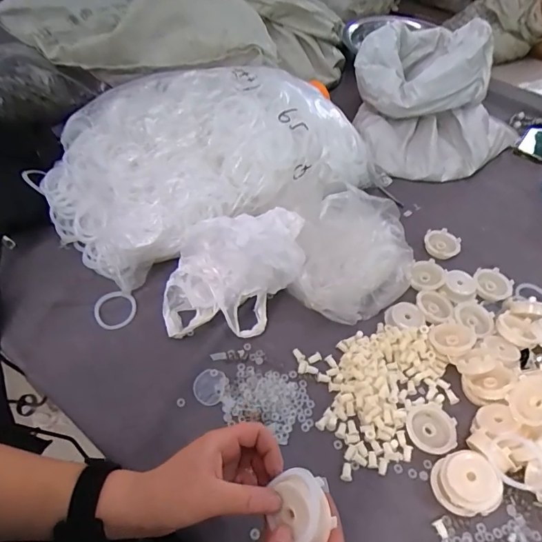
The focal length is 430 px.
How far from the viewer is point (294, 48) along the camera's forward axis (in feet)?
2.884

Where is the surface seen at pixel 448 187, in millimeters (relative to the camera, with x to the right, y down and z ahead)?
(323, -151, 776)

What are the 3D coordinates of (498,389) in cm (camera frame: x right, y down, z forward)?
(25.7, 13.4, 48.0)

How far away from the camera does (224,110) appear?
0.594 metres

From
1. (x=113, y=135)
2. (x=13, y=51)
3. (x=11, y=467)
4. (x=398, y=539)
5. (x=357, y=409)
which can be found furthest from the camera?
(x=13, y=51)

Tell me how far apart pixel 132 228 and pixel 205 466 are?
338 millimetres

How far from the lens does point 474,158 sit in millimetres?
804

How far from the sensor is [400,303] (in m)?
0.572

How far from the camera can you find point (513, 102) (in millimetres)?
976

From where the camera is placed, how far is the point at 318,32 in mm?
898

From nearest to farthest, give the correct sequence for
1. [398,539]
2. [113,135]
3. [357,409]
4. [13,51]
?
[398,539], [357,409], [113,135], [13,51]

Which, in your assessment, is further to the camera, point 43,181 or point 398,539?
point 43,181

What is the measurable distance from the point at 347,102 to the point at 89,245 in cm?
67.7

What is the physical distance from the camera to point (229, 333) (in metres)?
0.542

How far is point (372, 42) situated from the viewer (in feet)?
2.648

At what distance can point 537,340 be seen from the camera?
533mm

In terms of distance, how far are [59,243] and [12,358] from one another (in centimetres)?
17.9

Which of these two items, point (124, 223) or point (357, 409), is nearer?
point (357, 409)

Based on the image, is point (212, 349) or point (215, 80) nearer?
point (212, 349)

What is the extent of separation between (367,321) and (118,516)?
14.78 inches

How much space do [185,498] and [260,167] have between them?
0.415 m

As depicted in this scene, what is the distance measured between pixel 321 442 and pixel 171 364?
19.8 centimetres

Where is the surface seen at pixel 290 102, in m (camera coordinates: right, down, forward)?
(0.029, -0.246, 0.623)
